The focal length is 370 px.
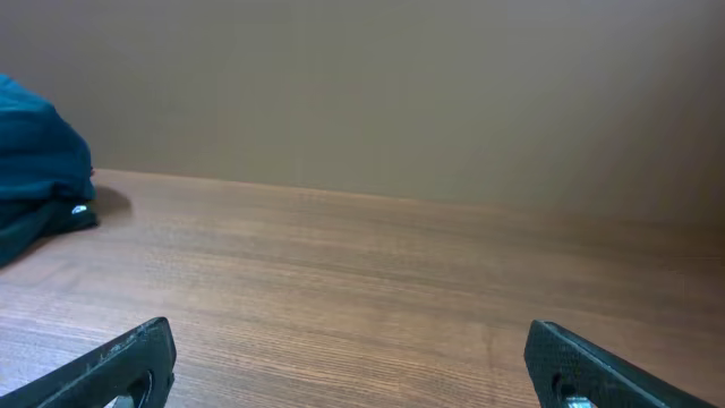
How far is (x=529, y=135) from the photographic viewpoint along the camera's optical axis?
559mm

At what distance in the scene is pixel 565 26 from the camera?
1.612 ft

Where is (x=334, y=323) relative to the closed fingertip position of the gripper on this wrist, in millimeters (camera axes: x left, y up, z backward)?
(23, -83, -265)

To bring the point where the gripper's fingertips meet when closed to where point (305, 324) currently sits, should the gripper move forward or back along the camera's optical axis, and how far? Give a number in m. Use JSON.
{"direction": "forward", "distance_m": 0.262}

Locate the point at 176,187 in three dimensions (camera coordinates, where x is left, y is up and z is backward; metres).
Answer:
(0.323, 0.027, -0.647)

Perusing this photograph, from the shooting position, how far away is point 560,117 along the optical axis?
1.773 ft

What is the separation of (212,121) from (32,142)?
24.6 centimetres

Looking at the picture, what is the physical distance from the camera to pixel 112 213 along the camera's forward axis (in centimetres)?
55.3

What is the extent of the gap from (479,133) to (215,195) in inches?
17.47

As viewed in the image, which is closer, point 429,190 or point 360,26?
point 360,26

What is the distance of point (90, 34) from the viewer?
0.61 meters

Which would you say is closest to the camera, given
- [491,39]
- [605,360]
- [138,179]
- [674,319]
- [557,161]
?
[605,360]

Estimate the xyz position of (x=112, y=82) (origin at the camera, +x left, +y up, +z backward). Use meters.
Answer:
(0.435, 0.214, -0.644)

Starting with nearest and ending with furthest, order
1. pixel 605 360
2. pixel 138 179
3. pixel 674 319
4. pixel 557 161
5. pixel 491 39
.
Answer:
pixel 605 360 < pixel 674 319 < pixel 491 39 < pixel 557 161 < pixel 138 179

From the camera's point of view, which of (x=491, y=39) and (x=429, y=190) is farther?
(x=429, y=190)

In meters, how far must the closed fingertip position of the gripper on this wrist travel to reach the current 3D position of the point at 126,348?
0.05

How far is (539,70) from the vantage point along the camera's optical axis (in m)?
0.52

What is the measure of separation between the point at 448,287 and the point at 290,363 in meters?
0.19

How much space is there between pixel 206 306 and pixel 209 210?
0.762 feet

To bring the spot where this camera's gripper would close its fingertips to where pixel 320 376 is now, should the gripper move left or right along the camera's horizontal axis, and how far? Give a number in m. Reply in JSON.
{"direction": "left", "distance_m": 0.032}

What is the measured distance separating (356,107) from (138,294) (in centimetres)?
39.4

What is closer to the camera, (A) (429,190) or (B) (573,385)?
(B) (573,385)

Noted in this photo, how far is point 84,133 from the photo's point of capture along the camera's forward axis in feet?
2.29

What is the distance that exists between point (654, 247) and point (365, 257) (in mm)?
402

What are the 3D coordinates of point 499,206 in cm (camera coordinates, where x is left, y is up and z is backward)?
(-23.4, -0.7, -61.2)

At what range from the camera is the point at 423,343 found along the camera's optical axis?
0.34m

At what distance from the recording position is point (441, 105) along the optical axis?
1.852 feet
